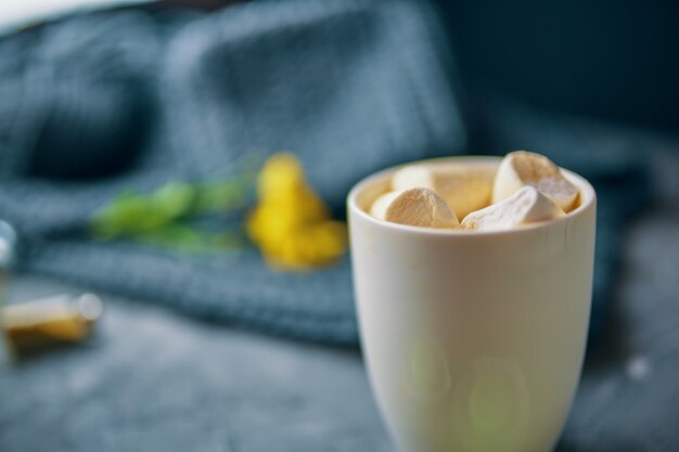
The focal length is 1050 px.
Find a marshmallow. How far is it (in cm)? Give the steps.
Location: (514, 211)
Endpoints: (462, 222), (554, 203)
Span in pixels = sqrt((554 - 462)**2 + (222 - 203)**2) = 94 px
Physical span ~ 2.9 cm
Distance from the camera = focal length * physical span / span in pixels = 1050 * 2.9 / 94 = 32.4 cm
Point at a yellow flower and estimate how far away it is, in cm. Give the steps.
Location: (293, 219)
Endpoints: (266, 162), (316, 266)
Span in pixels = sqrt((316 - 266)**2 + (266 - 162)**2) = 115 px
Physical span ~ 6.1 cm
Distance from the camera = focal length * physical span / span in pixels = 1050 * 6.1 / 115 = 55.7 cm
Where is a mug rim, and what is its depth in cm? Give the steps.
Location: (439, 231)
Endpoints: (346, 201), (596, 201)
Span in pixels = 596 - 346 = 250 px
Physical span ~ 8.3 cm
Distance from the camera = focal length * physical span / span in pixels = 1050 * 8.3 / 250 = 34.9 cm
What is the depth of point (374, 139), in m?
0.614
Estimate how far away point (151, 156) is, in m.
0.697
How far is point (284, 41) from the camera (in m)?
0.684
